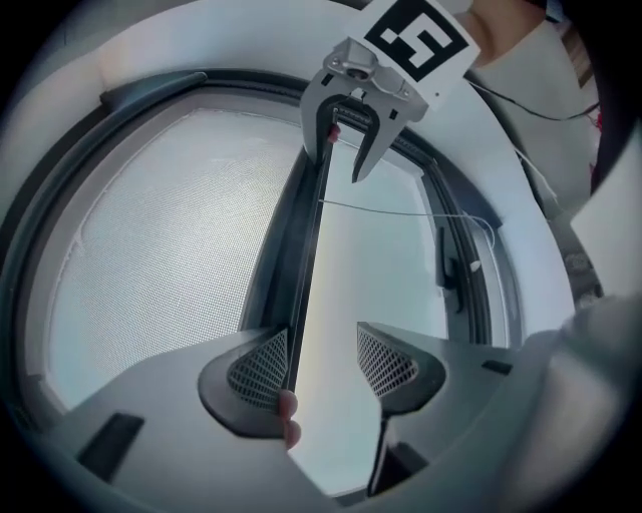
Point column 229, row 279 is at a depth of 16.6 centimeters.
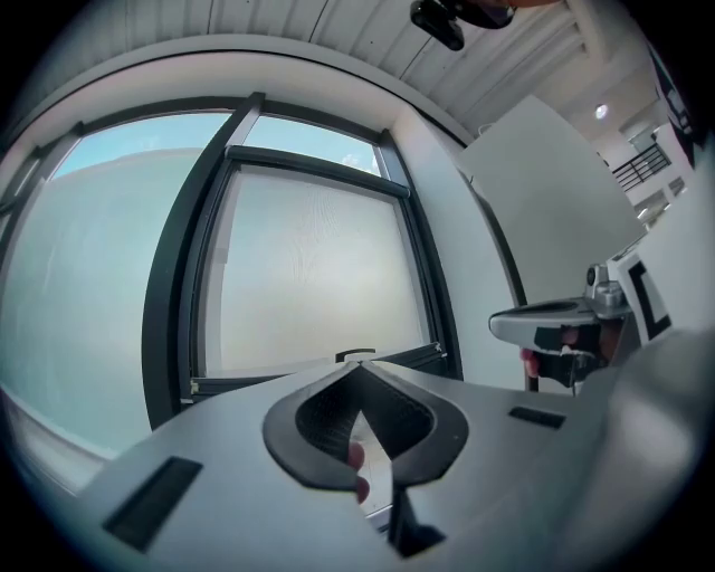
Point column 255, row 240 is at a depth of 50.7 centimeters.
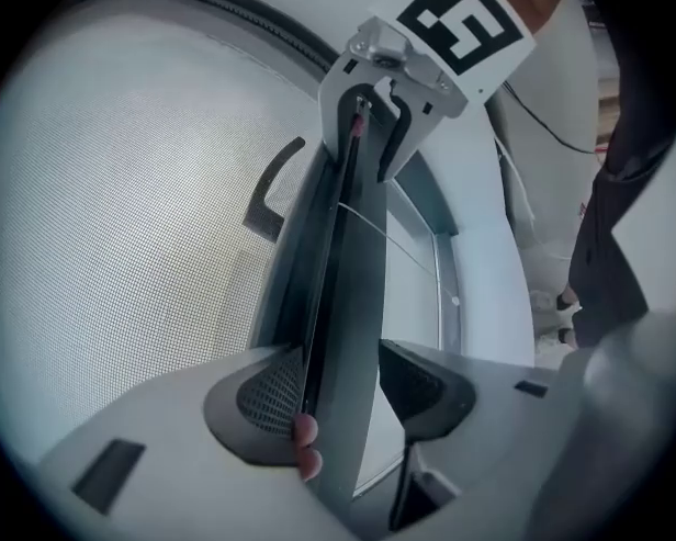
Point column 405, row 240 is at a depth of 54.6 centimeters.
